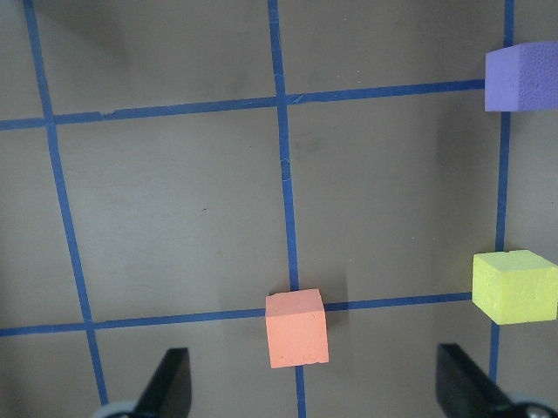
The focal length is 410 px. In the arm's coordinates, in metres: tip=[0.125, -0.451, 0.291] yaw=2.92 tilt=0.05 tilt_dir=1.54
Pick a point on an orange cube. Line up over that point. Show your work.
Orange cube: at (295, 313)
Going straight down, the gripper lands at: (289, 219)
Error right in the image ≈ 0.003 m
Error up in the image ≈ -0.089 m
Image right, in the arm's axes = (cos(yaw), sin(yaw)) = (cos(2.92), sin(2.92)) = (-0.976, 0.220)
Image up, in the arm's axes = (-sin(yaw), cos(yaw)) = (-0.220, -0.976)
Move = error right × image right + error up × image up = 0.003 × (-0.976, 0.220) + (-0.089) × (-0.220, -0.976) = (0.017, 0.088) m
Goal = tip + move = (0.125, -0.451) + (0.017, 0.088) = (0.142, -0.363) m
Distance to move = √(0.017² + 0.088²) = 0.090 m
Already lined up (within 0.02 m)? 0.090 ≥ 0.02, so no
